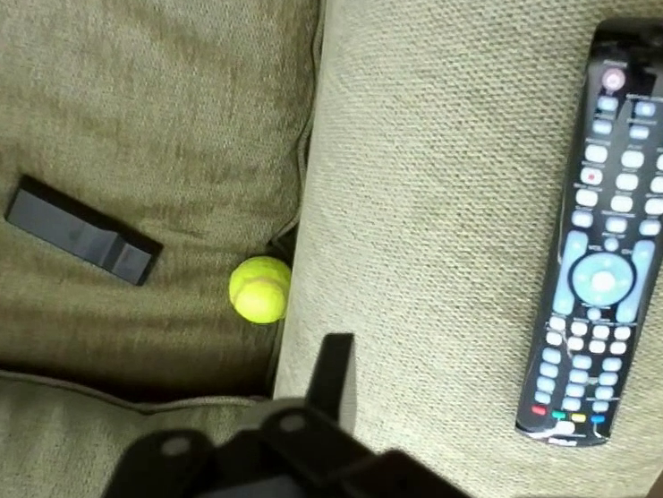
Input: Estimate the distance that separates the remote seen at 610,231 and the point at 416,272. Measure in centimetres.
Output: approx. 11.1 centimetres
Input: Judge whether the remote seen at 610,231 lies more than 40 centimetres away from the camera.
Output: nope
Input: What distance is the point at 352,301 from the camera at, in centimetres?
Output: approx. 39.8 centimetres
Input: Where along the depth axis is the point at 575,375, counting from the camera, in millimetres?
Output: approx. 303 millimetres
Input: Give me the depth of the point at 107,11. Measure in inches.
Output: approx. 21.6 inches
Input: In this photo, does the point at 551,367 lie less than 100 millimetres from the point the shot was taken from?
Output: nope
